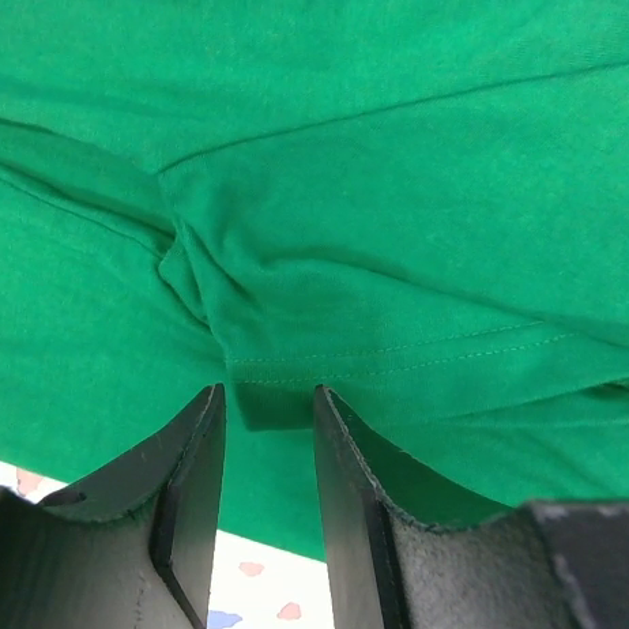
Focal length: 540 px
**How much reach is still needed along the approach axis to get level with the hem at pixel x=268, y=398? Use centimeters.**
0.6

